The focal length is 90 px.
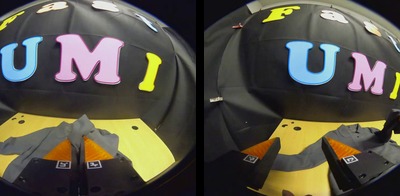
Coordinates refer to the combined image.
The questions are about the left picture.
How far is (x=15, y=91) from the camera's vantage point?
39.7 centimetres

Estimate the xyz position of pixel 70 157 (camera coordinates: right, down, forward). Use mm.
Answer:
(-24, 73, 69)

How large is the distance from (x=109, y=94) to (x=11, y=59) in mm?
688

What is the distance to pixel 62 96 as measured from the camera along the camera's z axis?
0.500 meters

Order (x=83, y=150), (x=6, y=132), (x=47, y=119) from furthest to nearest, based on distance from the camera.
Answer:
(x=47, y=119) > (x=6, y=132) > (x=83, y=150)

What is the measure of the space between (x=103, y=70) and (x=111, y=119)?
1.482 feet

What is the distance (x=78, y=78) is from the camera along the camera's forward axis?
0.463m

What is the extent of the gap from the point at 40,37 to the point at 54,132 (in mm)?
640

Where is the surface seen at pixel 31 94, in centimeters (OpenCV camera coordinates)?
(-41.6, -2.8, 44.3)

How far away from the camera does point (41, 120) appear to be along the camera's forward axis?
0.523m

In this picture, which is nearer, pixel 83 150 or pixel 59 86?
pixel 83 150

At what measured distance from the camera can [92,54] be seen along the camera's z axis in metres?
0.412

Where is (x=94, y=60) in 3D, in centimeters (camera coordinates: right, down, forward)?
(-0.7, -22.4, 43.2)

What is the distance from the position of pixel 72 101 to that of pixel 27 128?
37.3 cm

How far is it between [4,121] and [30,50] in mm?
646

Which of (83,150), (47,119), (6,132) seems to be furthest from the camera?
(47,119)

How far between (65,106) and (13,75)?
422 millimetres

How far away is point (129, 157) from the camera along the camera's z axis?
336 mm

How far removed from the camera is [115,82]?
51.3 centimetres

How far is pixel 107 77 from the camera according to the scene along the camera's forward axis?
49.0 cm

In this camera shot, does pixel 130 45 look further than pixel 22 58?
Yes

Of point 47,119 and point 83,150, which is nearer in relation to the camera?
point 83,150

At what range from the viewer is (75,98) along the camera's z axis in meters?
0.526
